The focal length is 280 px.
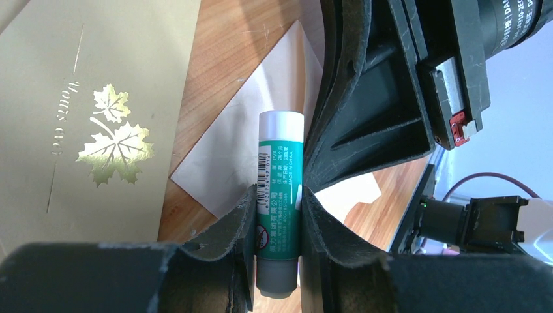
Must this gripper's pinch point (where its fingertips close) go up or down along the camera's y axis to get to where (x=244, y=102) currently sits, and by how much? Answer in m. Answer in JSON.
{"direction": "up", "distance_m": 0.045}

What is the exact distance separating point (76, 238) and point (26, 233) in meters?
0.013

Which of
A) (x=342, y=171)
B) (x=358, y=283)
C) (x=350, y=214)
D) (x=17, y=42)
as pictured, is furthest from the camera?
(x=350, y=214)

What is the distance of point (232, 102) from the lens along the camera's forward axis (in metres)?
0.133

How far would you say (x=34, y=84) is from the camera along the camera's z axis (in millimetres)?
77

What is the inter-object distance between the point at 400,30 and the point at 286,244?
0.099 m

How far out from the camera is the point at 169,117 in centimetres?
10.9

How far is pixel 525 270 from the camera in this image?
0.033 metres

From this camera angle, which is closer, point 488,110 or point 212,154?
point 212,154

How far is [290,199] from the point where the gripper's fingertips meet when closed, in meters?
0.037

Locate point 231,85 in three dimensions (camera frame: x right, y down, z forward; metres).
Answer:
(-0.023, -0.035, 0.131)

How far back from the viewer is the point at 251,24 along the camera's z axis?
5.33 inches

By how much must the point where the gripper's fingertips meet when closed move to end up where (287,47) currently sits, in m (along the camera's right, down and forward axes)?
(0.005, -0.080, 0.008)

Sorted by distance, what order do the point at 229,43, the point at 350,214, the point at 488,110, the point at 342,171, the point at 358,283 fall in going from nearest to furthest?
1. the point at 358,283
2. the point at 229,43
3. the point at 342,171
4. the point at 350,214
5. the point at 488,110

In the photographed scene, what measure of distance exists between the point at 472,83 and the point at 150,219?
148mm

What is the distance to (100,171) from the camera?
93mm

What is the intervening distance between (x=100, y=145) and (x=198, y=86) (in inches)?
1.75

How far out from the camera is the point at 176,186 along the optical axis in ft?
0.382

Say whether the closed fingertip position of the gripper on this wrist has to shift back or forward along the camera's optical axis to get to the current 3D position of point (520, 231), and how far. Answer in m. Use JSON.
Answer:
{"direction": "forward", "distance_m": 0.181}

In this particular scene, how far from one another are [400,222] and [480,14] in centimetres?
33.4

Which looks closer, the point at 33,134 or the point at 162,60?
the point at 33,134

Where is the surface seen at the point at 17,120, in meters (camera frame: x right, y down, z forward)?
(-0.071, -0.011, 0.075)

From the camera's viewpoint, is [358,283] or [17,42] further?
[17,42]

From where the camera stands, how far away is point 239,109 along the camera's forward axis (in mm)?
137

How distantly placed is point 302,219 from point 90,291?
0.095 metres

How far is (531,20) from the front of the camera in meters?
0.126

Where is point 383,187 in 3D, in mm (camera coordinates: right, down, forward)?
(116, 32, 320)
